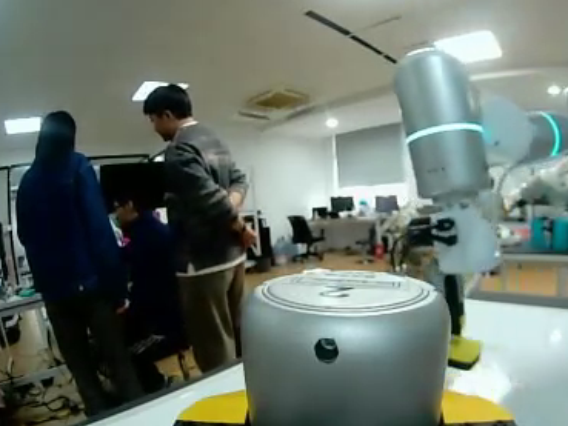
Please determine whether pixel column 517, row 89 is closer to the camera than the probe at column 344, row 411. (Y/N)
N
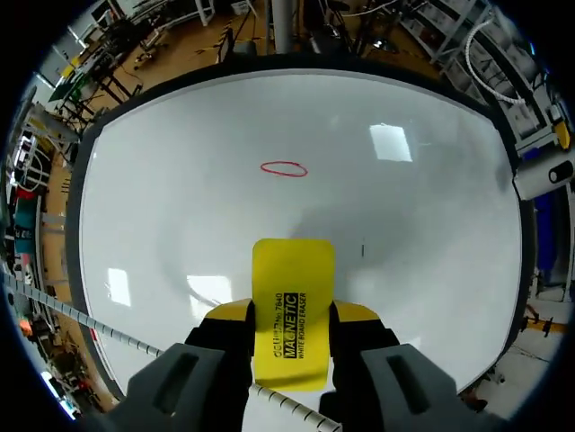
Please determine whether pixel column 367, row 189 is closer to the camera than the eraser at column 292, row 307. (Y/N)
N
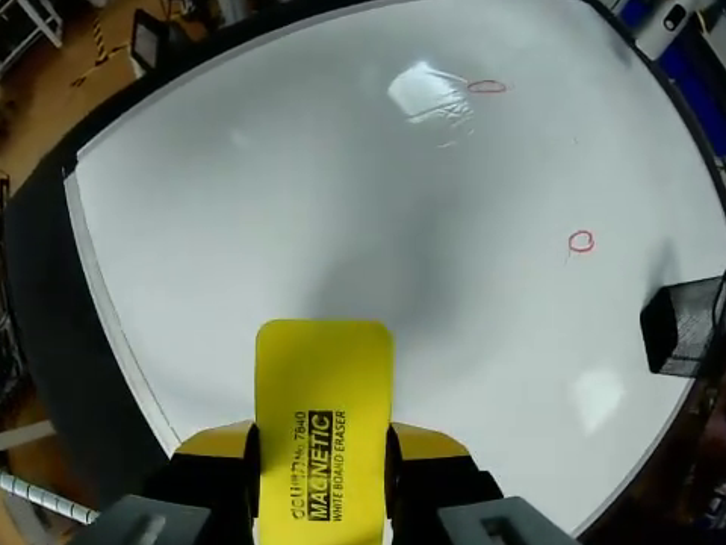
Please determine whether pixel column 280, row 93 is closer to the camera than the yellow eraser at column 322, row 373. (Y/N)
N
